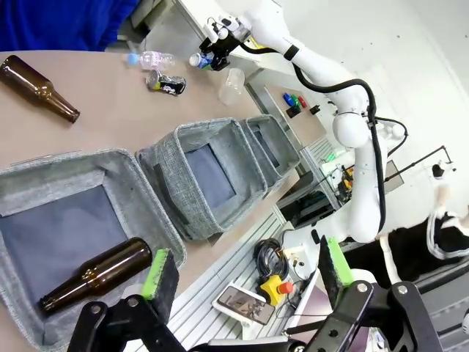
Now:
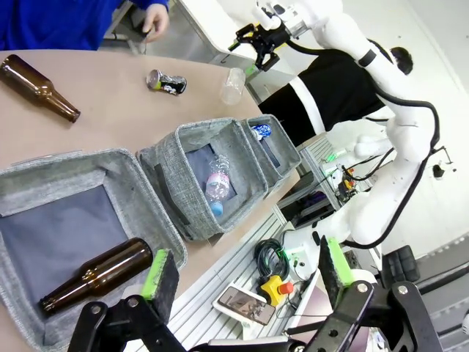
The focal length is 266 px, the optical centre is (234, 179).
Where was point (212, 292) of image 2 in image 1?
[212, 292]
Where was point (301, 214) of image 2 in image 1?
[301, 214]
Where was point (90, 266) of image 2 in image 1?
[90, 266]
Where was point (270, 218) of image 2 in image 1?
[270, 218]
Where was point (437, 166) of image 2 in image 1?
[437, 165]
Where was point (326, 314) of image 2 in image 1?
[326, 313]
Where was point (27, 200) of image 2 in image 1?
[26, 200]
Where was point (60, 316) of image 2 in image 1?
[60, 315]
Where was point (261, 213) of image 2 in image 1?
[260, 213]
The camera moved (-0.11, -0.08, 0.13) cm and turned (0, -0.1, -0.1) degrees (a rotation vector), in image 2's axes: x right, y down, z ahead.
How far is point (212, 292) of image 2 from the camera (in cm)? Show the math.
Match in image 1: (212, 292)
Lens distortion: too large to triangulate
Estimated depth ≈ 67.8 cm
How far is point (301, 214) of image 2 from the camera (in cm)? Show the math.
Match in image 1: (301, 214)
Lens distortion: small
Corrected for the turn = (301, 214) rotated by (0, 0.1, 0.1) degrees = (301, 214)
Shift in x = 301 − 301 = 0 px, too small to triangulate
Estimated depth ≈ 266.0 cm
